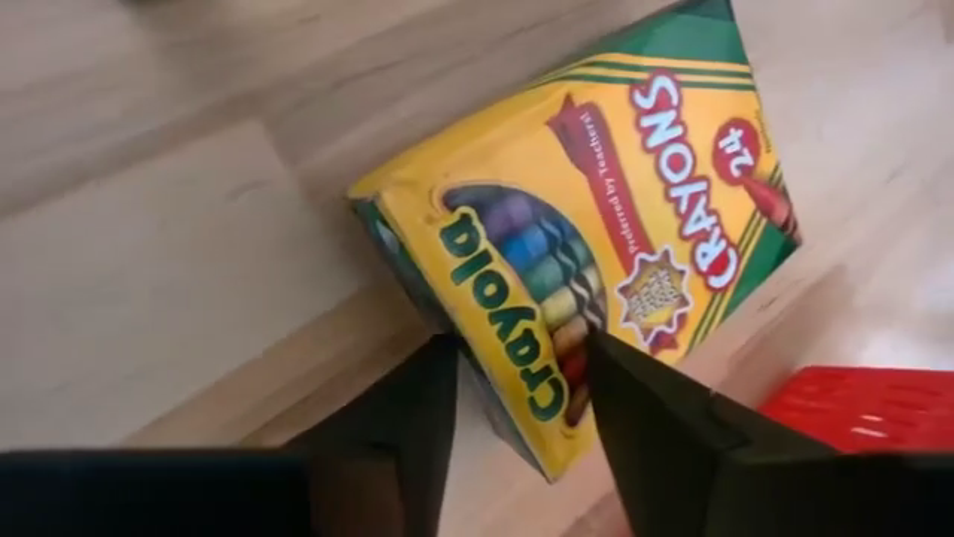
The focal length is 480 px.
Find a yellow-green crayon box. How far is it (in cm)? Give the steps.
Position in the image: (640, 194)
Edges: (529, 86), (694, 345)
Size in pixels = sqrt((694 - 529)**2 + (345 - 86)**2) = 307 px
Physical size ~ 6.6 cm
Depth = focal length * physical size / size in pixels = 480 * 6.6 / 307 = 10.3 cm
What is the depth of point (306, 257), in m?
0.091
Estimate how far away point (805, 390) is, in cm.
15.2
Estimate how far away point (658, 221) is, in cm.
9.9
